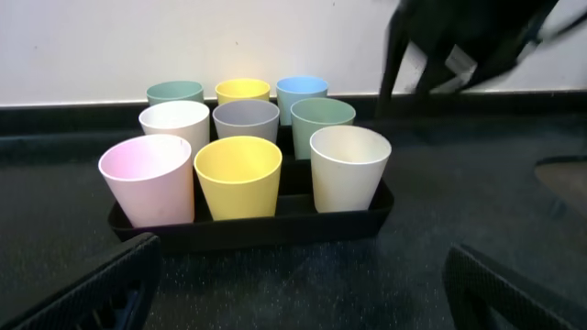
Which is more close to camera, the spot at column 24, row 113 or the spot at column 377, row 269?
1: the spot at column 377, row 269 2: the spot at column 24, row 113
1
distance camera the spot at column 83, row 55
1: 3353 mm 2: 441 mm 3: 1704 mm 4: 867 mm
2
How far into the scene is the spot at column 158, row 192, counting from the camera?
1: 161 mm 2: 247 mm
2
